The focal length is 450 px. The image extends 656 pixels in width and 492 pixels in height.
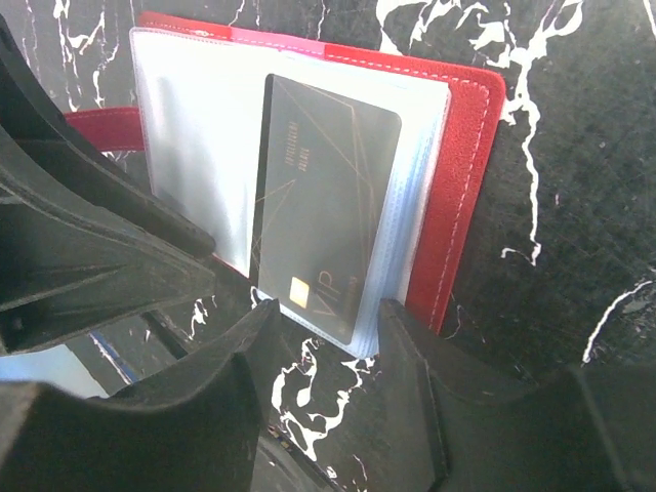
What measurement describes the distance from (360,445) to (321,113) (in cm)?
14.5

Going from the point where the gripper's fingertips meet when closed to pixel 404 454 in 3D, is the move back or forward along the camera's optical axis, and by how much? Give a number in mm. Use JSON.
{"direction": "back", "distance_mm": 54}

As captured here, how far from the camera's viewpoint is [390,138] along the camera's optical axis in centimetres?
13.2

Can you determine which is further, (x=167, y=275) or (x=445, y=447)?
(x=167, y=275)

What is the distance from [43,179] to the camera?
13.9 centimetres

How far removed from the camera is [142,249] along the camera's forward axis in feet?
0.546

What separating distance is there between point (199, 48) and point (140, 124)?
0.060 m

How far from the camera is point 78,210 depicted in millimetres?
146

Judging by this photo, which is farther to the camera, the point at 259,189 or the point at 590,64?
the point at 259,189

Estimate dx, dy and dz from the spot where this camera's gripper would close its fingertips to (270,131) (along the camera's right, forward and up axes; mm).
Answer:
(-21, 13, 62)

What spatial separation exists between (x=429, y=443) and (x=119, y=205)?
0.532 ft

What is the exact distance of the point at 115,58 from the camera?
0.223 m

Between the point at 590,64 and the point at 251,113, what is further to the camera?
the point at 251,113

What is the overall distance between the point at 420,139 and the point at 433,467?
89 millimetres

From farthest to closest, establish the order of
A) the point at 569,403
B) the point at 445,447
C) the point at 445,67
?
the point at 445,67
the point at 445,447
the point at 569,403

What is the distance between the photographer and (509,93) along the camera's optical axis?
117 mm

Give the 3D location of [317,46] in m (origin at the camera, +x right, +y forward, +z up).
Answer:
(-0.004, 0.147, 0.066)

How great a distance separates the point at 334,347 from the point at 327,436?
0.053m

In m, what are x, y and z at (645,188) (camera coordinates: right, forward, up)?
(0.076, 0.104, 0.014)

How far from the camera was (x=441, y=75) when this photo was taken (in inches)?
4.90

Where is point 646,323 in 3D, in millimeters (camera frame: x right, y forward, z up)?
(82, 113, -20)

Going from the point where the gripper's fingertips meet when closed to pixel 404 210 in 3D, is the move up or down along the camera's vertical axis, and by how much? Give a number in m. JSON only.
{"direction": "up", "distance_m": 0.031}

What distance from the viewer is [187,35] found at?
182mm

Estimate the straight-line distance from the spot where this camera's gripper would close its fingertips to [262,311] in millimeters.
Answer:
30

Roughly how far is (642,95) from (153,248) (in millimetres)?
158

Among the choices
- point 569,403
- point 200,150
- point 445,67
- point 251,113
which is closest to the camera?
point 569,403

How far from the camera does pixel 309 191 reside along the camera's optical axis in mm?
157
